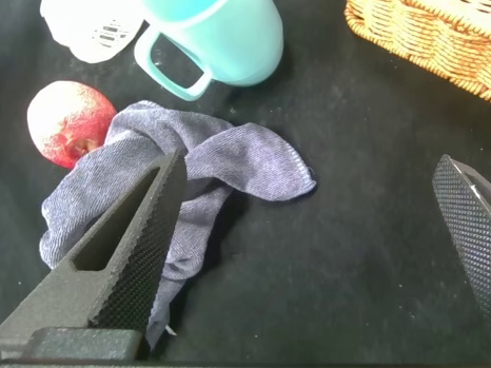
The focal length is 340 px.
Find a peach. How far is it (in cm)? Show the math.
Position in the image: (71, 123)
Edge pixels: (35, 145), (101, 94)
Size in the image = sqrt((101 - 35)^2 + (145 - 94)^2) = 83 px
Physical size ≈ 6.6 cm
Depth = focal length * physical size / size in the image = 340 * 6.6 / 83 = 27.0 cm
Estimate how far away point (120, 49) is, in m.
0.342
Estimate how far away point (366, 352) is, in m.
0.219
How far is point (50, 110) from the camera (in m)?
0.270
